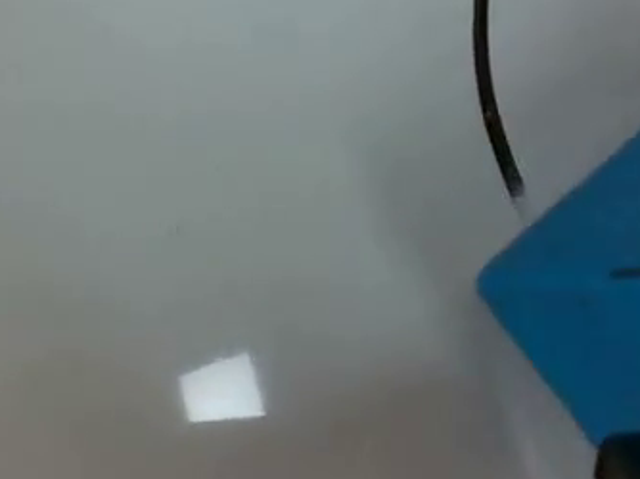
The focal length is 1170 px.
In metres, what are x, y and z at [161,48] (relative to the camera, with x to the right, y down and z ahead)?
(-0.019, -0.023, 0.141)

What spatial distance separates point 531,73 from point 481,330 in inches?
1.36

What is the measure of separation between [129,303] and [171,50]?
0.031 metres

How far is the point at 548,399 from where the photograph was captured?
6.11 inches

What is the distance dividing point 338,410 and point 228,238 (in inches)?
0.99

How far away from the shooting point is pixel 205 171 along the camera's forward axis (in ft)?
0.465

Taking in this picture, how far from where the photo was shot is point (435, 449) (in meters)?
0.150

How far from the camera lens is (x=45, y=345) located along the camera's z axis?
134 mm

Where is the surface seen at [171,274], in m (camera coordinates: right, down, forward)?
(-0.018, 0.004, 0.139)

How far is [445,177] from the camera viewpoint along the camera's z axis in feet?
0.501

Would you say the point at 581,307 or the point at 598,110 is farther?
the point at 598,110

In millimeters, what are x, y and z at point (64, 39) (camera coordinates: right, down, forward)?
(-30, -24, 137)

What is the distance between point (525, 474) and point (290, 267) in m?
0.040

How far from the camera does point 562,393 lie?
0.145 metres

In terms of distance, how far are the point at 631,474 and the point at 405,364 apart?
4.2cm

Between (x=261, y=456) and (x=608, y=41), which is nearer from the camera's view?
(x=261, y=456)

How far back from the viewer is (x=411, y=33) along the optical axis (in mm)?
152

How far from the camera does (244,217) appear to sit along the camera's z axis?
143 mm

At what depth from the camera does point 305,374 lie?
14.4cm

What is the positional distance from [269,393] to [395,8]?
5.2 cm
